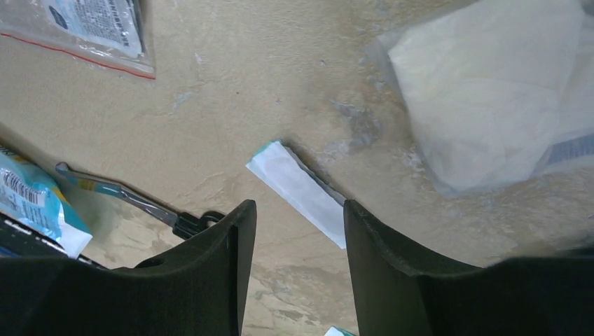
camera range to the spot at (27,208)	23.2 centimeters
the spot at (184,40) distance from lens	14.9 centimeters
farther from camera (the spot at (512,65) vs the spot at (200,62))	the spot at (200,62)
